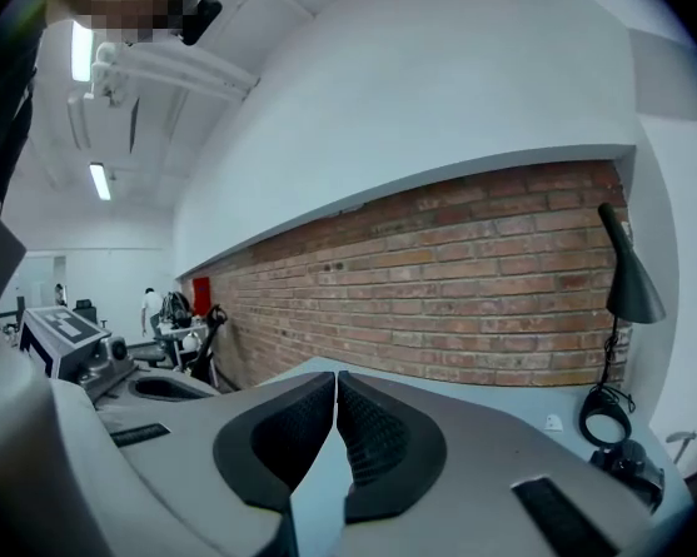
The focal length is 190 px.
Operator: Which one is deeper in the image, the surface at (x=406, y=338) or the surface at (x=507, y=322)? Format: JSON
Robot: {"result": "surface at (x=406, y=338)"}
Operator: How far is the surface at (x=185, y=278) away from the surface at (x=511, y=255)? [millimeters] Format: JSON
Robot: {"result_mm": 4244}
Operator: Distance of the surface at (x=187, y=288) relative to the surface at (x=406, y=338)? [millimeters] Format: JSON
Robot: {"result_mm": 3875}
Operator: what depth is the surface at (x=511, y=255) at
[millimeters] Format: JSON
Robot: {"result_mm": 470}
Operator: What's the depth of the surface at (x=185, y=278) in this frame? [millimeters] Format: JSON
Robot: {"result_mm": 2848}
